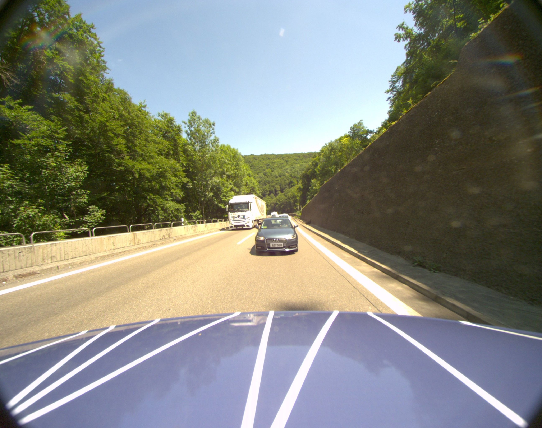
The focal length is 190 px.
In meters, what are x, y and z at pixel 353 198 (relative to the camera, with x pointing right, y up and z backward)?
(4.48, 0.98, -10.51)

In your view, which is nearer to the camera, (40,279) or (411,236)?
(411,236)

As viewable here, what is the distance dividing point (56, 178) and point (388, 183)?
17981 mm

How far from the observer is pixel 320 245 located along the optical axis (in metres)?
9.72

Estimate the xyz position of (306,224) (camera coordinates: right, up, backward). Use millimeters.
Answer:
(4315, -1013, -24138)

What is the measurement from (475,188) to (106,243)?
12.6m

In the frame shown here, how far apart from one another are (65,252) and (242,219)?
14.2 meters

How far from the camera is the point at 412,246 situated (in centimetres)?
503

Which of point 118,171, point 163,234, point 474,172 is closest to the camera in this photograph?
point 474,172

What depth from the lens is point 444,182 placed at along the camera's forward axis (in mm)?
4541

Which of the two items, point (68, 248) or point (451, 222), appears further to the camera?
point (68, 248)

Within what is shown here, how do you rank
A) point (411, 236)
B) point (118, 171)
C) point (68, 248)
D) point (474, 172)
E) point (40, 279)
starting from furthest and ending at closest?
point (118, 171) → point (68, 248) → point (40, 279) → point (411, 236) → point (474, 172)

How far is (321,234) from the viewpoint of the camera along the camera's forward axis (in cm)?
1317

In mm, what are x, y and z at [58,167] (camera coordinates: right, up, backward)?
(-11398, 2604, -10176)

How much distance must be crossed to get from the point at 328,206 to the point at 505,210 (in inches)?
518

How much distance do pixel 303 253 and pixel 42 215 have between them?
557 inches

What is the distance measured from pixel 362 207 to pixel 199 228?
14673 mm

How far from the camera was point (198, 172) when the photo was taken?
28.1 meters

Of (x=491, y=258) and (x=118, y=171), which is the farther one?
(x=118, y=171)

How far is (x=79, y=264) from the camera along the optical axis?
6764mm

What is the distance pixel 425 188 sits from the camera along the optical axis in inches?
201

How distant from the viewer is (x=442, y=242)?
4150mm

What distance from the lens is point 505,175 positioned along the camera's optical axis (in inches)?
129
